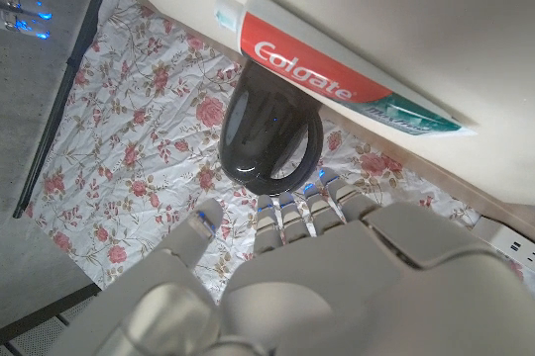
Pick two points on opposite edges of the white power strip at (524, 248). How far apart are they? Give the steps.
Actual size ≈ 5.0 cm
Edges: (516, 262), (529, 240)
Size in the image = sqrt((529 - 516)^2 + (262 - 240)^2) = 26 px
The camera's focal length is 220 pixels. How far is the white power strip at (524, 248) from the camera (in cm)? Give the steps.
Depth = focal length * actual size / size in the image = 220 * 5.0 / 26 = 42.3 cm
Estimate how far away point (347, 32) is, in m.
0.131
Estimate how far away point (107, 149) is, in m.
0.752
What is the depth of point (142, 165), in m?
0.712
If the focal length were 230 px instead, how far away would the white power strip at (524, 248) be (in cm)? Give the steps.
Depth = focal length * actual size / size in the image = 230 * 5.0 / 26 = 44.2 cm
